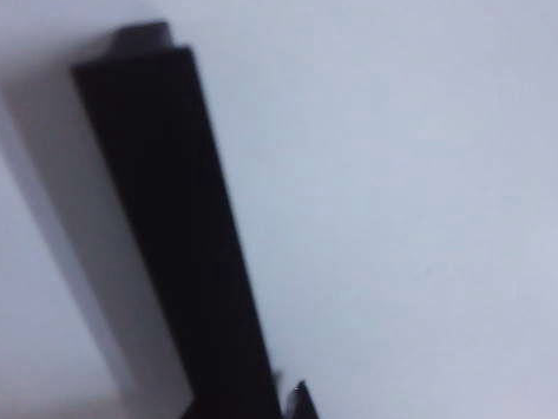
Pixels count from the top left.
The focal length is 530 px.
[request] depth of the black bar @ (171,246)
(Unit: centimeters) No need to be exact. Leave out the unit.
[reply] 8
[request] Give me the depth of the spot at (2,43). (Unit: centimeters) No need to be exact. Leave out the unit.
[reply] 8
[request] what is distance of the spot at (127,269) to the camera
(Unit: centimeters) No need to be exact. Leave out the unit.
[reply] 10
